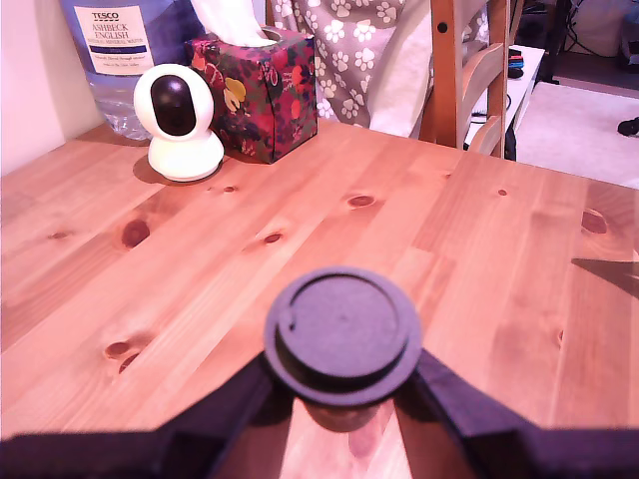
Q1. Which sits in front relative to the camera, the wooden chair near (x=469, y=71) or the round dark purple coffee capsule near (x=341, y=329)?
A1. The round dark purple coffee capsule.

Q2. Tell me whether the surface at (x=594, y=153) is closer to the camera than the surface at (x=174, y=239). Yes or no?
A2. No.

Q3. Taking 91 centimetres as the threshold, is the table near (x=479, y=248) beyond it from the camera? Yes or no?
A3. No.

